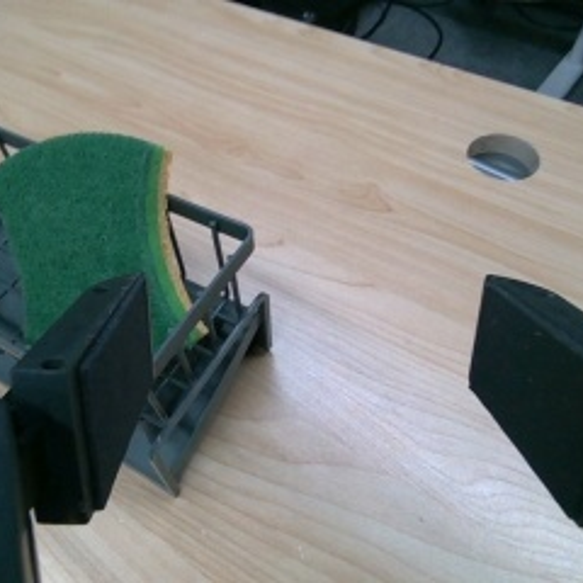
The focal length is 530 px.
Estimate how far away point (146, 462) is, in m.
0.25
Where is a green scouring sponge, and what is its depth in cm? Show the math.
Pixel: (78, 188)
Opposite edges: (15, 254), (169, 234)
Apparent span = sqrt((169 - 15)^2 + (254 - 234)^2) = 155 px
True span ≈ 6.4 cm
Depth = focal length * true span / apparent span = 530 * 6.4 / 155 = 21.9 cm
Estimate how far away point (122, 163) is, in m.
0.21
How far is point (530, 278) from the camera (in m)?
0.32
